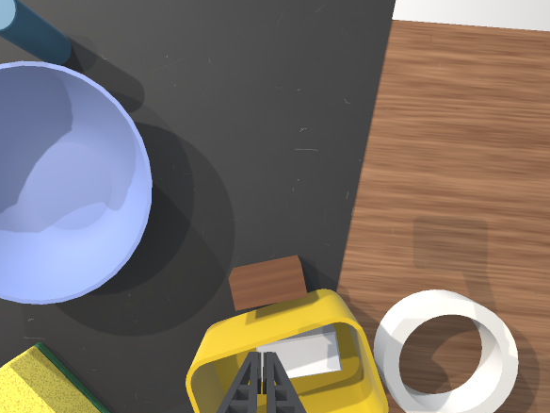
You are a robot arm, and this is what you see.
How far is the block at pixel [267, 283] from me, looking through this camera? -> 239 millimetres
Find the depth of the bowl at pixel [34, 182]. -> 260 millimetres
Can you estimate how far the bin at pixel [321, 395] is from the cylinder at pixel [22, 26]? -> 333 millimetres
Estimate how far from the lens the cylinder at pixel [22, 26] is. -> 210 millimetres
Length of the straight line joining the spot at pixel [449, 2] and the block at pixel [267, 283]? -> 1258 millimetres
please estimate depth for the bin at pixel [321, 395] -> 262 millimetres
